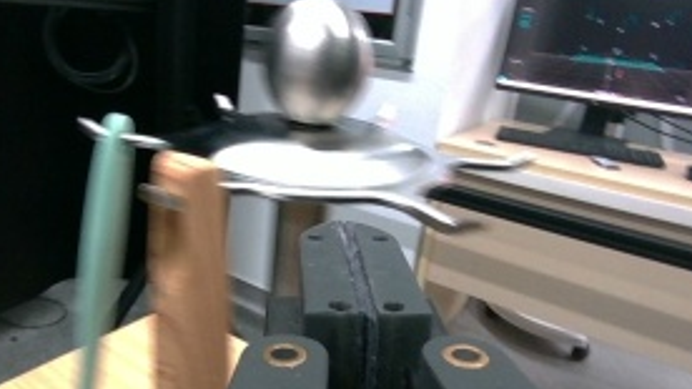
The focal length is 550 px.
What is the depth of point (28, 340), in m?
1.701
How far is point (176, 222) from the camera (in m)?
0.126
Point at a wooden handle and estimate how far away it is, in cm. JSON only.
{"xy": [186, 239], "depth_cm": 12.7}
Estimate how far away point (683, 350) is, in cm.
127.9
